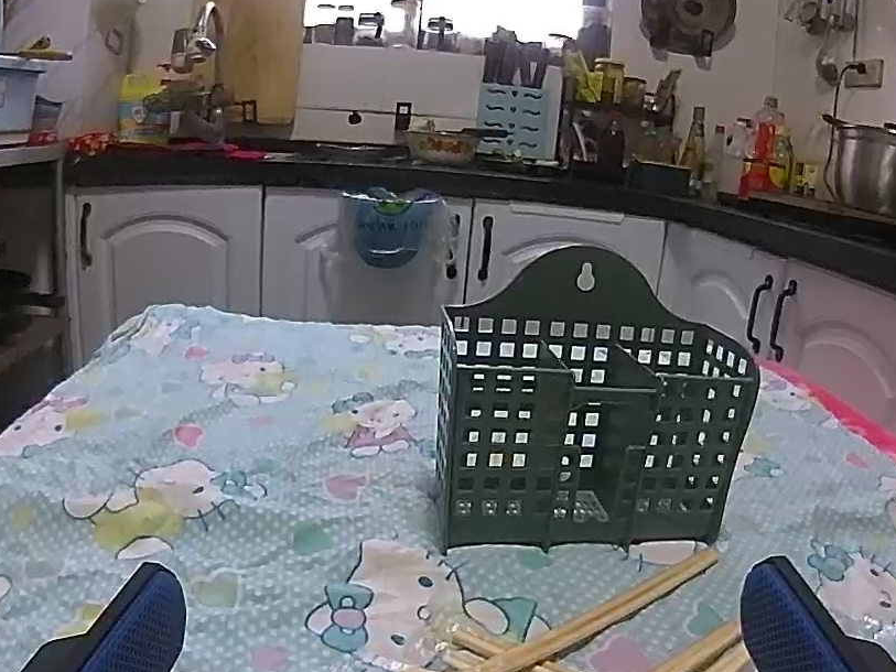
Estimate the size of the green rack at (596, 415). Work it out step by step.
Physical span ~ 17.4 cm
Edges: (597, 248), (597, 541)
Span in pixels = 541 - 248 = 293 px
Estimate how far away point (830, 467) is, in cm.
49.8
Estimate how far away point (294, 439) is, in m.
0.479
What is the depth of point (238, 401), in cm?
53.1
